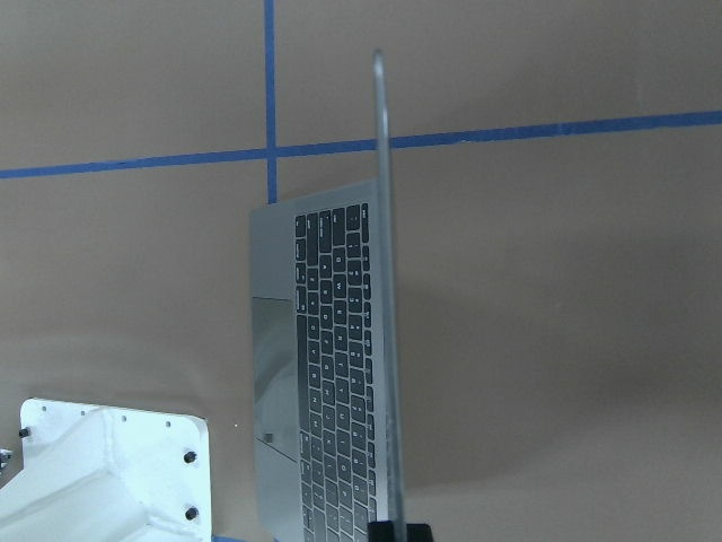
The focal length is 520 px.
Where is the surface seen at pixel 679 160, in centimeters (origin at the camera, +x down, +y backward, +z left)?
(-8.2, -37.9, -23.1)

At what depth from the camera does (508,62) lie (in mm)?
420

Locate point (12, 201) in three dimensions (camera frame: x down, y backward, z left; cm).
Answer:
(-8.5, -62.2, 41.5)

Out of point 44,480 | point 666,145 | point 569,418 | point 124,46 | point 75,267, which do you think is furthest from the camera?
point 75,267

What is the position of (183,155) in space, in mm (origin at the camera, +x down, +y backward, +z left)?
(-120, -531, 180)

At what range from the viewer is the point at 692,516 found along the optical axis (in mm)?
386

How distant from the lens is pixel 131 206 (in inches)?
22.02

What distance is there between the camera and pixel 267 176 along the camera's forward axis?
0.498m

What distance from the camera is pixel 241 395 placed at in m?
0.521

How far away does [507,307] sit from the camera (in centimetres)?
42.2

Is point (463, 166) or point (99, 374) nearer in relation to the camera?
point (463, 166)

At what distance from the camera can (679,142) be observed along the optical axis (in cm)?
37.9

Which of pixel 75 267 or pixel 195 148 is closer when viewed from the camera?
pixel 195 148

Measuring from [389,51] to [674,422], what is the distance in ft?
1.225

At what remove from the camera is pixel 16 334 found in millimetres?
631

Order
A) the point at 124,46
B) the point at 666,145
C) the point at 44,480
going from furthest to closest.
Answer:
1. the point at 124,46
2. the point at 44,480
3. the point at 666,145

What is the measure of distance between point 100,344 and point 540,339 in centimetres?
46.4

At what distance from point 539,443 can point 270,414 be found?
243 mm

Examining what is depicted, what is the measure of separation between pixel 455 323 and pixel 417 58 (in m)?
0.227

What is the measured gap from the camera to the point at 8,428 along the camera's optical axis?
64.3 centimetres

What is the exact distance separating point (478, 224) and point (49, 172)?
490mm

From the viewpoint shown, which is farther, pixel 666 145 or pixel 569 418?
pixel 569 418

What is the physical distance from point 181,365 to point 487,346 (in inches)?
12.45
